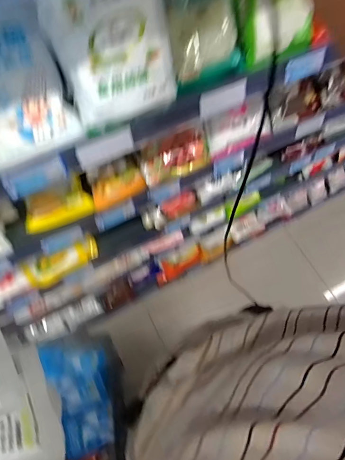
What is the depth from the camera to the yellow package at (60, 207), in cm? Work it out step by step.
Edge pixels: (25, 221), (92, 192)
Real size parallel to the image plane ≈ 14.7 cm
Size in the image = √((92 - 25)² + (221 - 192)²) = 73 px
Focal length ≈ 330 px
Distance from the camera = focal length · real size / size in the image = 330 · 14.7 / 73 = 66.5 cm
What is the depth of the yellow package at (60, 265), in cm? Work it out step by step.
Edge pixels: (27, 280), (98, 248)
Real size parallel to the image plane ≈ 19.6 cm
Size in the image = √((98 - 27)² + (280 - 248)²) = 78 px
Distance from the camera = focal length · real size / size in the image = 330 · 19.6 / 78 = 82.9 cm
